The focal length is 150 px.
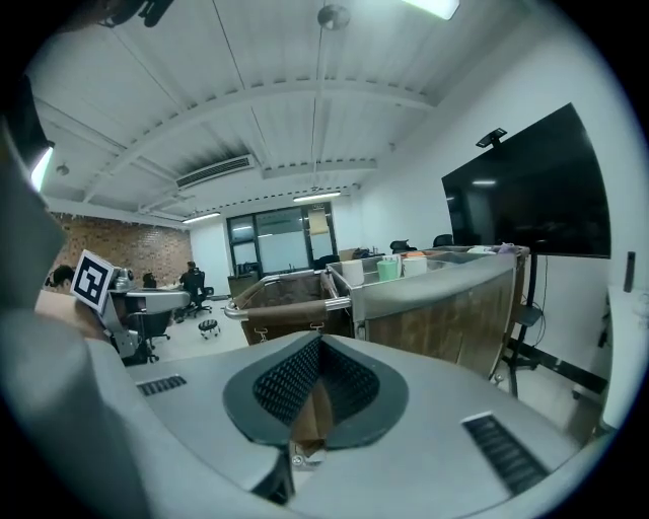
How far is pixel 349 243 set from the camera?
15.269 ft

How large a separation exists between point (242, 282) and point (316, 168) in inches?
138.95

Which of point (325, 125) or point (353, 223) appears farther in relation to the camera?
point (353, 223)

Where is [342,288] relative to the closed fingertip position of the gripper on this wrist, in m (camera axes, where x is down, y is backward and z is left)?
(0.025, -0.281, -0.065)

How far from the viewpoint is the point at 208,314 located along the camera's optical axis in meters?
3.117

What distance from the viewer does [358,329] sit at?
1.032 ft

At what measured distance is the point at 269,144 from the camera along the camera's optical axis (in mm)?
2038

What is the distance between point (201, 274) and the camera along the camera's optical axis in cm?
322.7

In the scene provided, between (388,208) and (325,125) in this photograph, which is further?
(388,208)

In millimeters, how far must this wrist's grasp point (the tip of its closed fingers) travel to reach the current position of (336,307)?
221

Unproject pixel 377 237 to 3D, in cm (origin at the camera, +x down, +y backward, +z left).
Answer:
(-50.3, -359.0, -142.1)

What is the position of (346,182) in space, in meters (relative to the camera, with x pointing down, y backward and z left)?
(-2.156, -4.085, -0.763)

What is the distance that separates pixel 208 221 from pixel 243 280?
7.965ft

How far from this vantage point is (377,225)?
3510 millimetres

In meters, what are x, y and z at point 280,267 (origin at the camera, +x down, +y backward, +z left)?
(0.290, -4.899, 1.279)

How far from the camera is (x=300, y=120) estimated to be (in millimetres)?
1637

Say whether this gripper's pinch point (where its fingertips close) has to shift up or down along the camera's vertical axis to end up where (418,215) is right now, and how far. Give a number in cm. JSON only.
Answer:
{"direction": "up", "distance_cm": 71.9}

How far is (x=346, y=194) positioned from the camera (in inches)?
178.31

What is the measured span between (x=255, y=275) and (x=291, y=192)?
2.659m

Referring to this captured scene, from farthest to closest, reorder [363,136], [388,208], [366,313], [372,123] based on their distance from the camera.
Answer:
[388,208], [363,136], [372,123], [366,313]

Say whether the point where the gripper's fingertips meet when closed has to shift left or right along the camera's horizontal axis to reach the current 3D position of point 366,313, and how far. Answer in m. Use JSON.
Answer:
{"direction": "right", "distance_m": 0.109}

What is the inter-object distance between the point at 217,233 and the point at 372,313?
5446mm

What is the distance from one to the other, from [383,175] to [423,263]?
310.0 centimetres

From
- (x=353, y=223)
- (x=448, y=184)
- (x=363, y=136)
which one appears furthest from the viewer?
(x=353, y=223)

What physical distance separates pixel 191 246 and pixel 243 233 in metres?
1.995

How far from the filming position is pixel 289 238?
4857 mm
